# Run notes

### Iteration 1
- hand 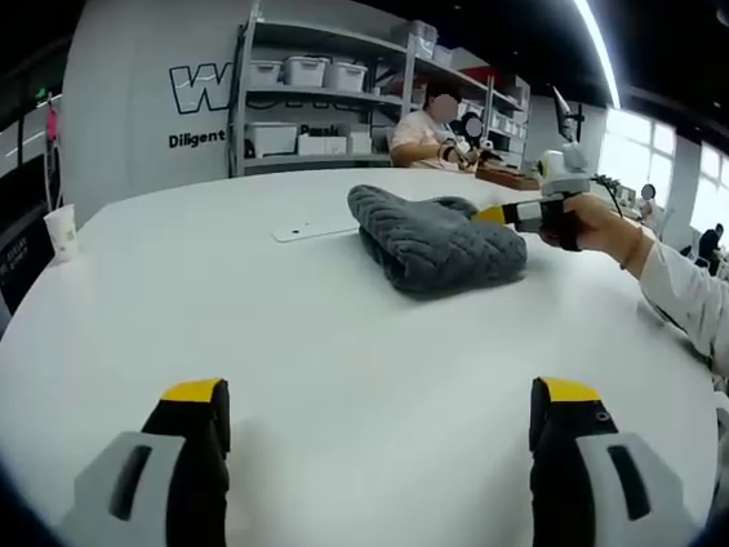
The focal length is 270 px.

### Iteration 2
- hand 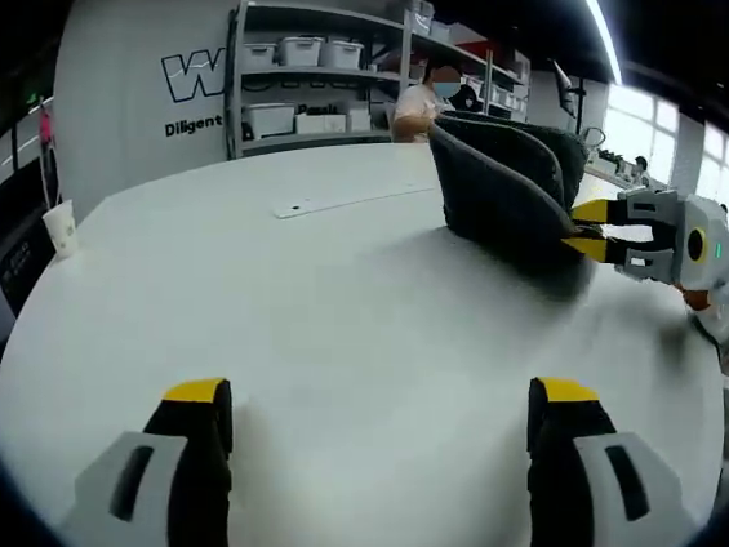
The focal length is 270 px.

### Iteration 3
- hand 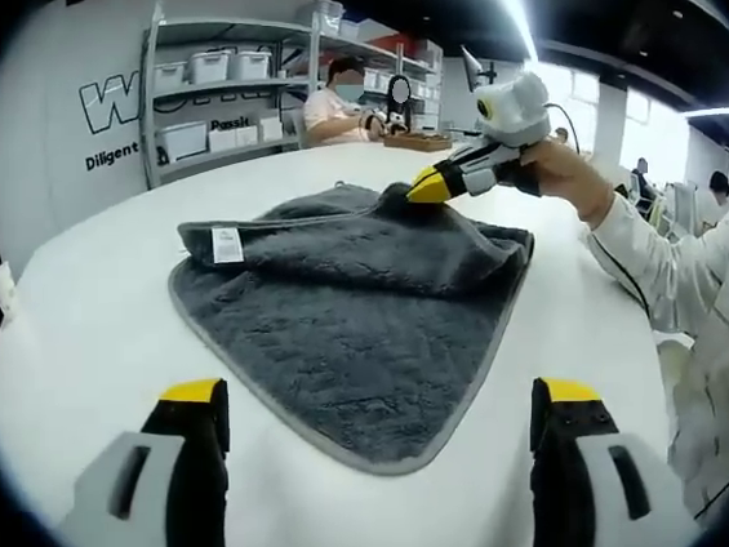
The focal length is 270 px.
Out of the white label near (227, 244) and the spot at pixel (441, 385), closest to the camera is the spot at pixel (441, 385).
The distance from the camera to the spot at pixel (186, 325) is 0.205m.
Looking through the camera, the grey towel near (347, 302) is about 0.233m away.
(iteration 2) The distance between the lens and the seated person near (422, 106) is 1.285m.
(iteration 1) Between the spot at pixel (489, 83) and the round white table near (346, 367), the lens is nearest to the round white table near (346, 367).
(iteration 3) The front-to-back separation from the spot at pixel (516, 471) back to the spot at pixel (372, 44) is 3.008m.
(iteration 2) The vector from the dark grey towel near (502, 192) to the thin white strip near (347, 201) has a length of 0.239m.
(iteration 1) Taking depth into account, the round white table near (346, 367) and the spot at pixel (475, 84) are 3.768m apart.
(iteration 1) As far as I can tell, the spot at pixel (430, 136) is 1.414m from the camera.
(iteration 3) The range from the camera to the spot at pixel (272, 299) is 0.233m.
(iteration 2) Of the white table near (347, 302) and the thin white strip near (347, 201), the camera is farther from the thin white strip.
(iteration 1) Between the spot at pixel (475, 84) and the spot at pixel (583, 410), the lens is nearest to the spot at pixel (583, 410).
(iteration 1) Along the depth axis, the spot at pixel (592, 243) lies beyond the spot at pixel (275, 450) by 0.151m.
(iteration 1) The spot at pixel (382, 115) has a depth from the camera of 2.714m.
